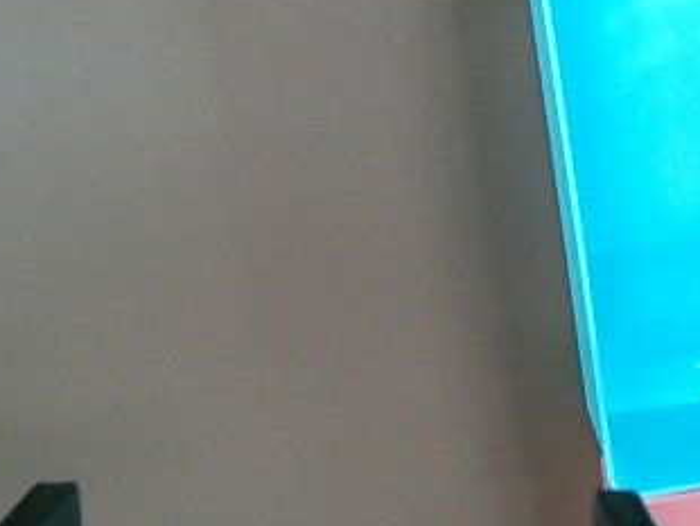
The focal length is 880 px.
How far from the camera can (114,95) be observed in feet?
1.87

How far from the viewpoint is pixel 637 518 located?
13.5 cm

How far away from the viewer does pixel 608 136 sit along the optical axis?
0.56 metres

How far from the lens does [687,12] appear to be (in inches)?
21.13

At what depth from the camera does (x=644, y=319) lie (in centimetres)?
57.5

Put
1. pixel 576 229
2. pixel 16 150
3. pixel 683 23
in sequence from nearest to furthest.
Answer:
pixel 576 229 < pixel 683 23 < pixel 16 150

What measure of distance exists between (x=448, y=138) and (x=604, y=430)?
0.20m

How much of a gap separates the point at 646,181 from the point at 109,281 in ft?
1.18

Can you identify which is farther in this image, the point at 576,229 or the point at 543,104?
the point at 543,104

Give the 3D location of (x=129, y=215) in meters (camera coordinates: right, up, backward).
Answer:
(-0.144, 0.032, -0.585)

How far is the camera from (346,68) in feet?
1.83

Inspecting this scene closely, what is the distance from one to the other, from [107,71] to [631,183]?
34.9 cm

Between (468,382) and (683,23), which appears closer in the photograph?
(683,23)

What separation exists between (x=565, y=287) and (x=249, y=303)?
8.27 inches

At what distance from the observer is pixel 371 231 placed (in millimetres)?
577

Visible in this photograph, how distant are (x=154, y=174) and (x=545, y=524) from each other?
13.95 inches

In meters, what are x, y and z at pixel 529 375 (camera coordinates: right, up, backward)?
(0.121, -0.075, -0.588)

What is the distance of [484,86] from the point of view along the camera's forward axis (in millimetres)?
555

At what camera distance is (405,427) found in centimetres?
60.0

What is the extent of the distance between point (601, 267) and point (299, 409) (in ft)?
0.73

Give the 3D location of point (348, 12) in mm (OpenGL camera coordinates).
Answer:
(-1, 161, -551)

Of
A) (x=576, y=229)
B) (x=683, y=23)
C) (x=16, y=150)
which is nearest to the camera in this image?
(x=576, y=229)

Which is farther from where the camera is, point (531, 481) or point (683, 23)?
point (531, 481)
